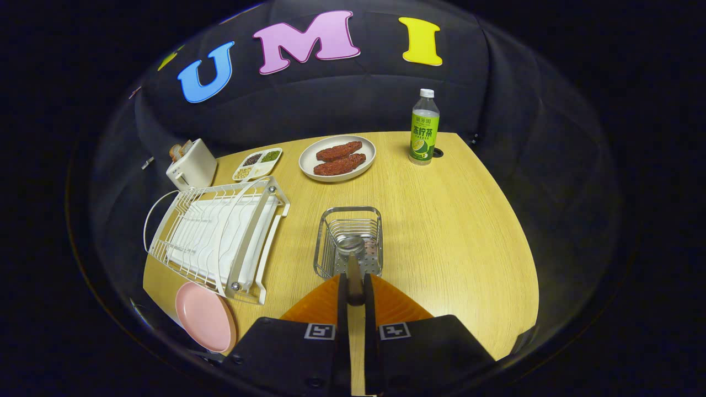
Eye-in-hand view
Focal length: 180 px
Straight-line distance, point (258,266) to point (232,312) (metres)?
0.120 m.
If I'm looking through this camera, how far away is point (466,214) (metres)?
0.305 m.
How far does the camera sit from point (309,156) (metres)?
0.477 m.
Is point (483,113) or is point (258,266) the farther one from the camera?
Point (483,113).
